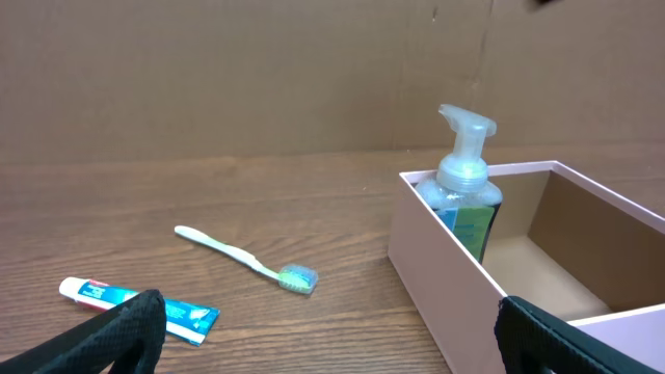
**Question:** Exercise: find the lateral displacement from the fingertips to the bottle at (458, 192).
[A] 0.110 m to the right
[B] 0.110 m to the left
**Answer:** A

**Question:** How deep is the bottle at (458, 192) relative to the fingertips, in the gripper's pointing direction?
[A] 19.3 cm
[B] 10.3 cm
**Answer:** A

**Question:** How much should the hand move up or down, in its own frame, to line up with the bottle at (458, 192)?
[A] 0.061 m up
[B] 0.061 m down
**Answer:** B

